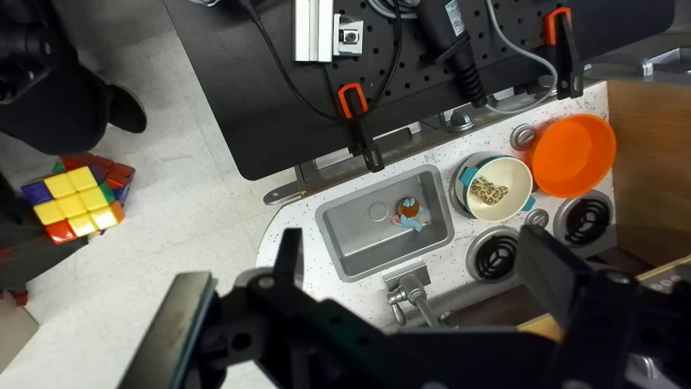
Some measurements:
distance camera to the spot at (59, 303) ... 141.8cm.
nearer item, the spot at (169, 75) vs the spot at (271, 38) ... The spot at (271, 38).
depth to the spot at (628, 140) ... 75.4cm.
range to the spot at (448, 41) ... 46.6cm.
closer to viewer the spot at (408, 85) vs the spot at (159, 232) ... The spot at (408, 85).
